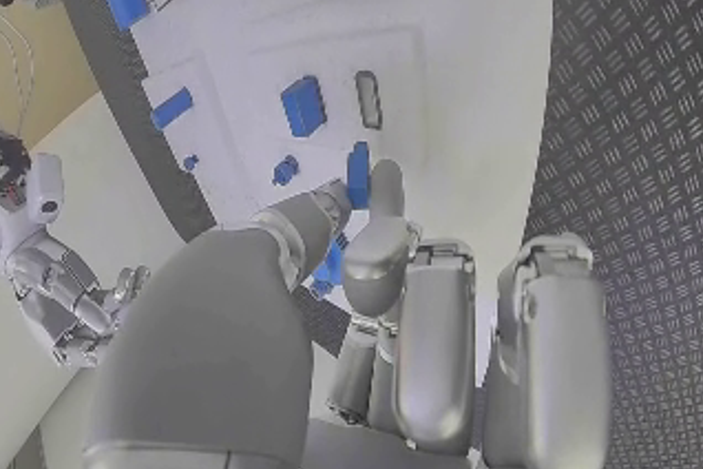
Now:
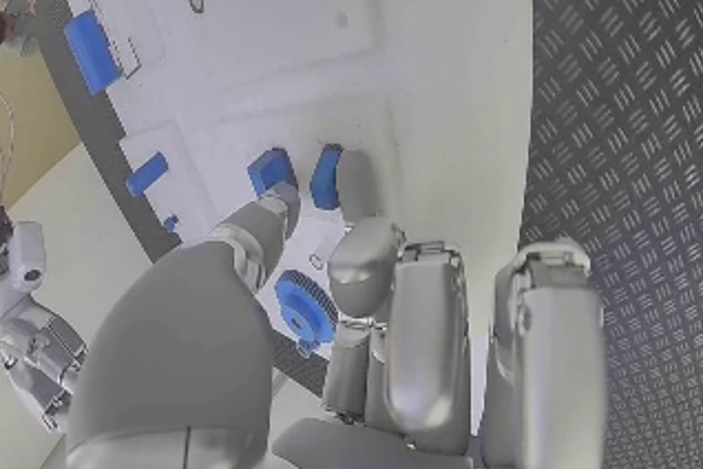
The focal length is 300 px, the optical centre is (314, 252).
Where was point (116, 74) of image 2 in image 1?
[145, 8]
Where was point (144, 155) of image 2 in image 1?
[168, 92]
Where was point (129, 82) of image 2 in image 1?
[158, 17]
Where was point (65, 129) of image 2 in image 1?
[83, 77]
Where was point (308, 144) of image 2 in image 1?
[340, 73]
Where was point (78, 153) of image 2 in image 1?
[95, 102]
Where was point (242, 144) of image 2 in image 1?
[272, 75]
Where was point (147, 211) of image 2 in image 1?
[163, 152]
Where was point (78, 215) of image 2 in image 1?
[91, 165]
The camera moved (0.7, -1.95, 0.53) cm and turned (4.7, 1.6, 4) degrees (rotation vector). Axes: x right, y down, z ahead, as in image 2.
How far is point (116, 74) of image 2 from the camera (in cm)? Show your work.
Same point in image 1: (145, 8)
Lens distortion: too large to triangulate
Depth ~ 21.9 cm
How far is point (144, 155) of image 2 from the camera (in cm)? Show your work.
Same point in image 1: (168, 92)
Lens distortion: too large to triangulate
Depth ~ 26.9 cm
